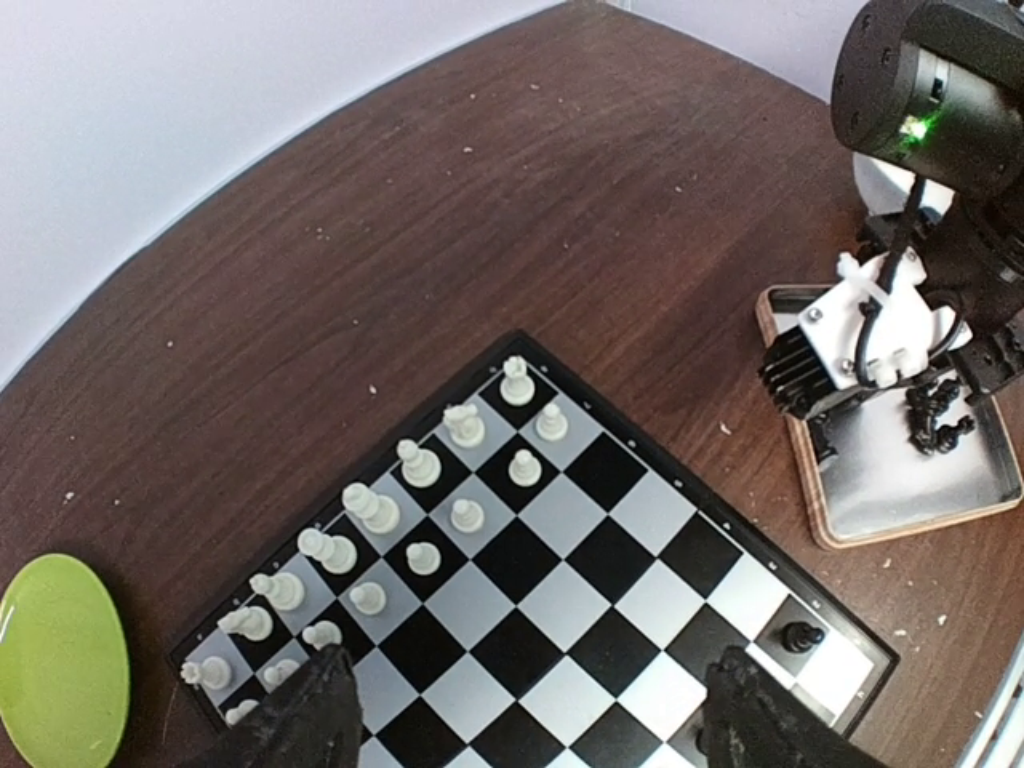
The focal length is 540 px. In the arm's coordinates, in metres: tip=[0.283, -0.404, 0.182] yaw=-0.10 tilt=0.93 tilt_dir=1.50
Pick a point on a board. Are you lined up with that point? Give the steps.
Board: pixel (564, 636)
Where the gripper would land if lowered straight down: (546, 675)
Gap right in the image ≈ 0.008 m
Gap up in the image ≈ 0.019 m
Image right, in the arm's axes = (cos(yaw), sin(yaw)) = (cos(-0.10), sin(-0.10)) = (0.995, -0.100)
Image up, in the arm's axes = (-sin(yaw), cos(yaw)) = (0.100, 0.995)
Move = gap right × image right + gap up × image up = 0.008 × (0.995, -0.100) + 0.019 × (0.100, 0.995) = (0.010, 0.018) m
Target = tip + move = (0.283, -0.404) + (0.010, 0.018) = (0.293, -0.386) m
Length of the move = √(0.010² + 0.018²) = 0.021 m
Lined up (within 0.02 m)? 0.021 ≥ 0.02, so no
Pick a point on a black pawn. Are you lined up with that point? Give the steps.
Black pawn: pixel (802, 636)
Where the gripper would land if lowered straight down: (546, 675)
Gap right in the image ≈ 0.123 m
Gap up in the image ≈ 0.009 m
Image right, in the arm's axes = (cos(yaw), sin(yaw)) = (cos(-0.10), sin(-0.10)) = (0.995, -0.100)
Image up, in the arm's axes = (-sin(yaw), cos(yaw)) = (0.100, 0.995)
Move = gap right × image right + gap up × image up = 0.123 × (0.995, -0.100) + 0.009 × (0.100, 0.995) = (0.123, -0.003) m
Target = tip + move = (0.283, -0.404) + (0.123, -0.003) = (0.406, -0.407) m
Length of the move = √(0.123² + (-0.003)²) = 0.123 m
Lined up (within 0.02 m)? 0.123 ≥ 0.02, so no
